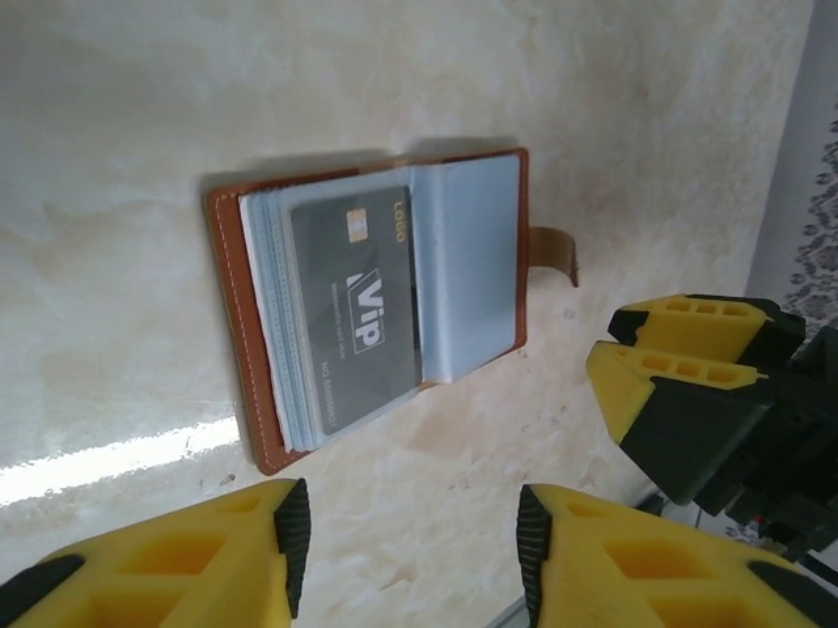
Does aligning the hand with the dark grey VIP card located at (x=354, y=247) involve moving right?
No
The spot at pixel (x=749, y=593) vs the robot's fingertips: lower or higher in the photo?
Lower
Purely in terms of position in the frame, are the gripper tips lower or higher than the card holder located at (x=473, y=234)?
Lower
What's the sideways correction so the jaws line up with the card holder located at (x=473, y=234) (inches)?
Right 1.0in
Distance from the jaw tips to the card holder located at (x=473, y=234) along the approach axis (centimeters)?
15.1cm
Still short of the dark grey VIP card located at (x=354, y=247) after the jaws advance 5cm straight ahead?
Yes
